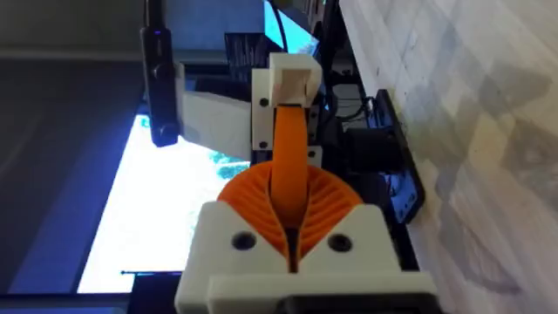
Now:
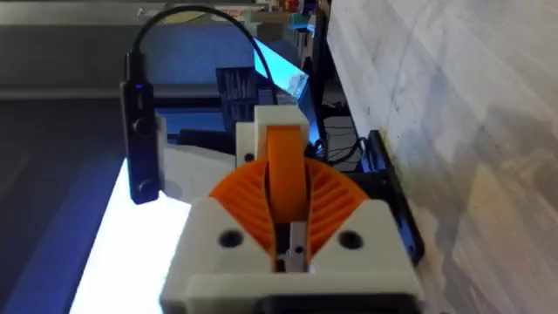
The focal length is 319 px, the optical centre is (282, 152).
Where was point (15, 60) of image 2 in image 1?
[22, 21]
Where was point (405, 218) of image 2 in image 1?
[409, 168]
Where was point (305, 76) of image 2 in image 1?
[315, 43]
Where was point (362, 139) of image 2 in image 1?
[370, 99]
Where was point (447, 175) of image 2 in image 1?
[451, 127]
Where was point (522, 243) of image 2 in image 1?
[514, 182]
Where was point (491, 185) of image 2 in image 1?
[490, 132]
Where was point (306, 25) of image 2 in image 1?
out of view
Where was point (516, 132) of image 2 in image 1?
[518, 79]
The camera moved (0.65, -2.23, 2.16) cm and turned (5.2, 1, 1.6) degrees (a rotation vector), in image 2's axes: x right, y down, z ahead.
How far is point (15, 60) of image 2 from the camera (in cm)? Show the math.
In image 1: (22, 21)
Lens distortion: small
With the camera's turn undone = (22, 21) rotated by (-5.2, -1, -1.6) degrees = (18, 59)
Shift in x = 18 − 15 = 3 px, too small to triangulate
Depth by eye ≈ 301.8 cm
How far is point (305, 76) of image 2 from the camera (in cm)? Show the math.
In image 1: (315, 43)
Lens distortion: small
With the camera's turn undone = (315, 43) rotated by (-5.2, -1, -1.6) degrees = (306, 74)
Shift in y = 74 − 76 = -2 px, too small to triangulate
Depth by eye ≈ 101.8 cm
